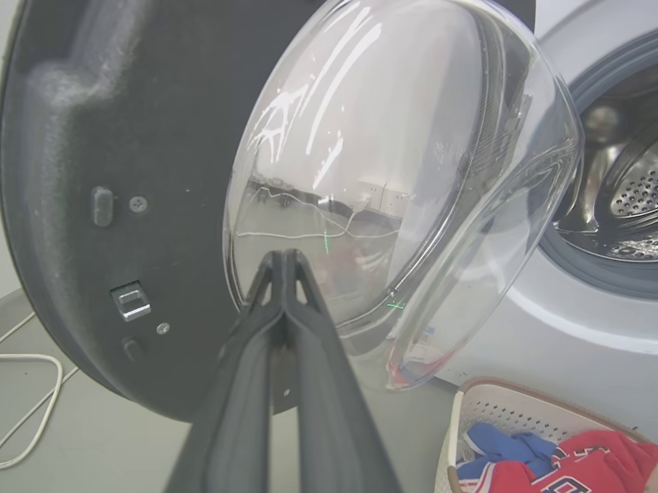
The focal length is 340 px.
Operator: between point (22, 371) and point (57, 450) which is further from camera
Robot: point (22, 371)
Operator: Which one is closer up, point (552, 266) or point (608, 78)?
Robot: point (608, 78)
Operator: What's the range from the camera to point (622, 321)? [mm] Leave out the unit.
Robot: 512
